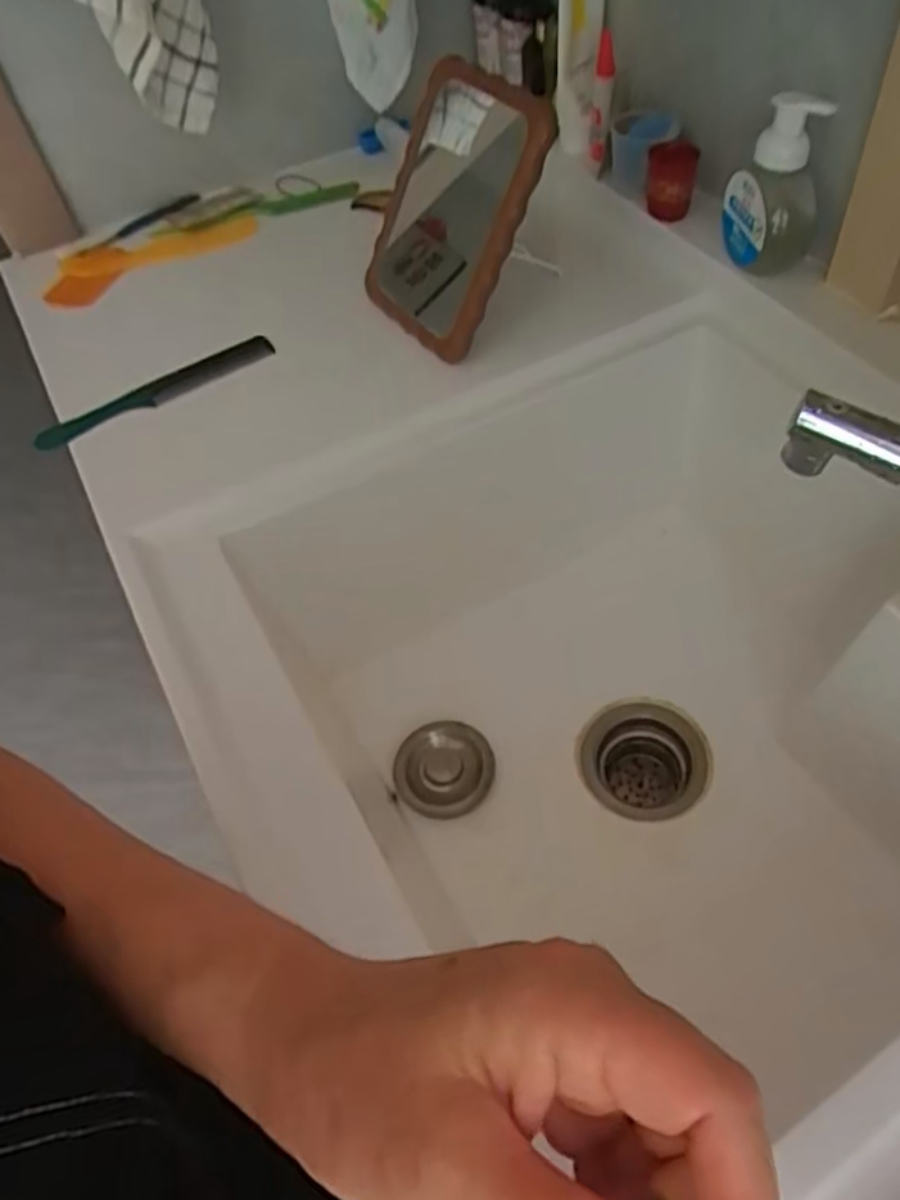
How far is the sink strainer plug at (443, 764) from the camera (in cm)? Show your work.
Edge pixels: (392, 769), (496, 769)
Physical size across the view ≈ 8.8 cm
Apparent size = 496 - 392 = 104 px
Focal length ≈ 810 px
Depth = focal length · physical size / apparent size = 810 · 8.8 / 104 = 68.5 cm
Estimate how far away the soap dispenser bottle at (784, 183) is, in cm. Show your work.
Edge pixels: (790, 91), (757, 275)
Physical size across the view ≈ 15.7 cm
Apparent size = √((790 - 757)² + (275 - 91)²) = 187 px
Depth = focal length · physical size / apparent size = 810 · 15.7 / 187 = 68.0 cm
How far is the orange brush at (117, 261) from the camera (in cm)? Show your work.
Edge pixels: (43, 301), (249, 215)
Physical size across the view ≈ 22.6 cm
Apparent size = √((249 - 43)² + (301 - 215)²) = 223 px
Depth = focal length · physical size / apparent size = 810 · 22.6 / 223 = 82.1 cm
